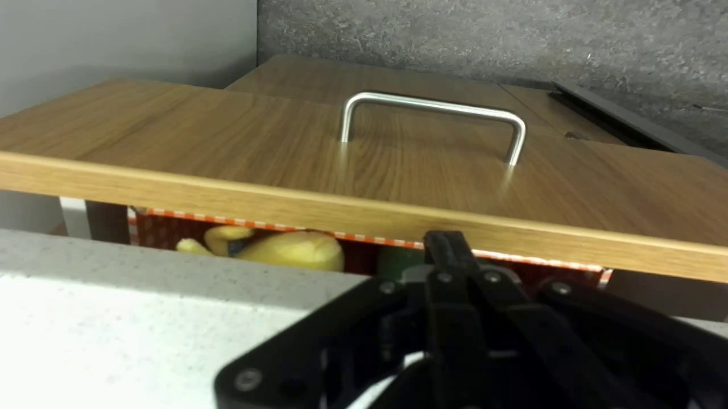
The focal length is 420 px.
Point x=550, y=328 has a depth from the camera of 9.6 centimeters.
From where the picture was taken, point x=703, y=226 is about 20.1 centimeters away.
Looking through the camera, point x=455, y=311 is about 10.2 centimeters away.
